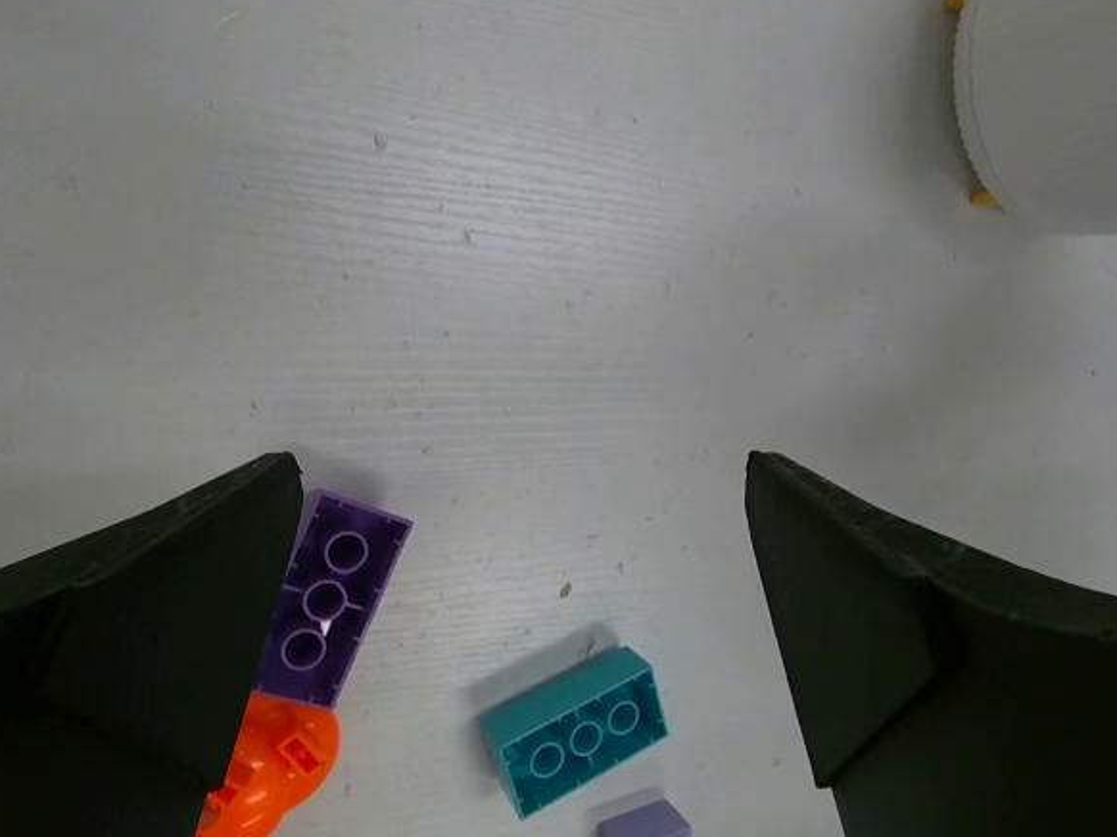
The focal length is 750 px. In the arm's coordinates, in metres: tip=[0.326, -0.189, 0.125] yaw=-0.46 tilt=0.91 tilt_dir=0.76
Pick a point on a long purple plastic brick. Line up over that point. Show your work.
Long purple plastic brick: at (352, 540)
Spot straight below the gripper: (394, 419)
Error right in the picture ≈ -0.017 m
Error up in the picture ≈ -0.035 m
Picture right, in the arm's axes = (cos(yaw), sin(yaw)) = (cos(-0.46), sin(-0.46)) = (0.896, -0.444)
Picture up, in the arm's axes = (-sin(yaw), cos(yaw)) = (0.444, 0.896)
Move = error right × picture right + error up × picture up = -0.017 × (0.896, -0.444) + (-0.035) × (0.444, 0.896) = (-0.031, -0.024) m
Target = tip + move = (0.326, -0.189) + (-0.031, -0.024) = (0.295, -0.213) m
Length of the move = √((-0.031)² + (-0.024)²) = 0.039 m
Lined up before the move (within 0.02 m)? 0.039 ≥ 0.02, so no
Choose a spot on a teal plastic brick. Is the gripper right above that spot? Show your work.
Teal plastic brick: at (565, 732)
Spot straight below the gripper: (394, 419)
Error right in the picture ≈ 0.056 m
Error up in the picture ≈ -0.114 m
Picture right, in the arm's axes = (cos(yaw), sin(yaw)) = (cos(-0.46), sin(-0.46)) = (0.896, -0.444)
Picture up, in the arm's axes = (-sin(yaw), cos(yaw)) = (0.444, 0.896)
Move = error right × picture right + error up × picture up = 0.056 × (0.896, -0.444) + (-0.114) × (0.444, 0.896) = (0.000, -0.127) m
Target = tip + move = (0.326, -0.189) + (0.000, -0.127) = (0.326, -0.316) m
Length of the move = √(0.000² + (-0.127)²) = 0.127 m
Lined up (within 0.02 m)? 0.127 ≥ 0.02, so no
